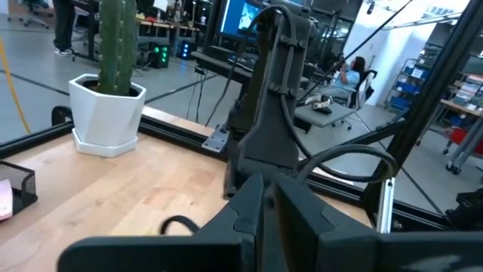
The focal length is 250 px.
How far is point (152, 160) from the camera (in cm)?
54.6
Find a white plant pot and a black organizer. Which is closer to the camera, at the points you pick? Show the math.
White plant pot: pixel (106, 114), depth ≈ 47.1 cm
Black organizer: pixel (20, 176), depth ≈ 35.4 cm
Depths: 35.4 < 47.1
Answer: black organizer
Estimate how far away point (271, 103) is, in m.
0.29
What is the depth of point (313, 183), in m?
0.62
